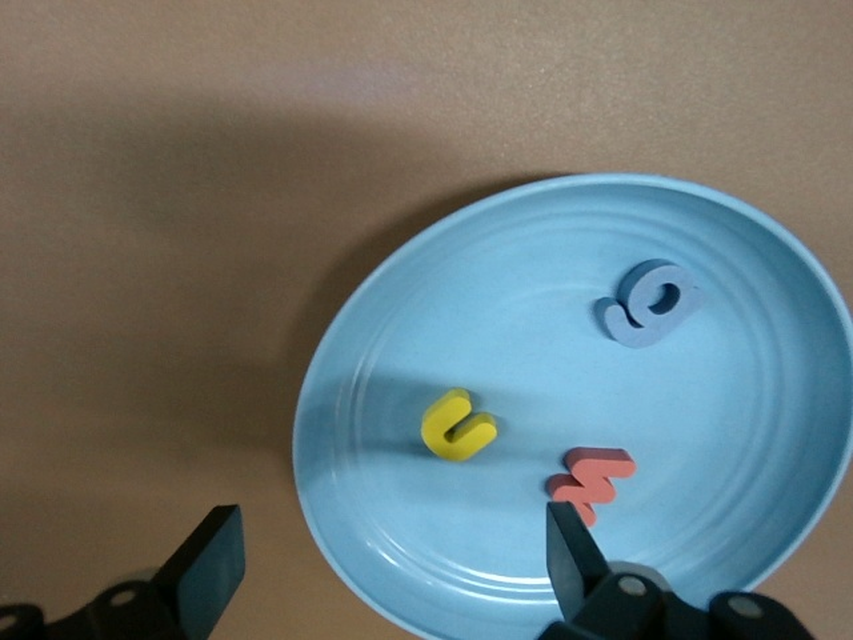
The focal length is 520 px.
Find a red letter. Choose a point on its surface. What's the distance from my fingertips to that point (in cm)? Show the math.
Where the fingertips would meet: pixel (395, 509), depth ≈ 16.4 cm
Red letter: pixel (589, 478), depth ≈ 20.0 cm
Ahead = object depth - fingertip depth = 20.0 - 16.4 = 3.6 cm
Right of the fingertips ≈ 7.3 cm
Down from the fingertips ≈ 0.1 cm
Distance = √(ahead² + right² + down²) = √(3.6² + 7.3² + 0.1²) = 8.1 cm
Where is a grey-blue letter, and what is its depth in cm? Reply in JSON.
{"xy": [651, 303], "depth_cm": 18.1}
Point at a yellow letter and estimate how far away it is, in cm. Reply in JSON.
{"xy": [457, 424], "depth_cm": 19.6}
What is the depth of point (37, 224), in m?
0.168
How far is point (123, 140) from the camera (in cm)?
16.0
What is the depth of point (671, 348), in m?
0.189
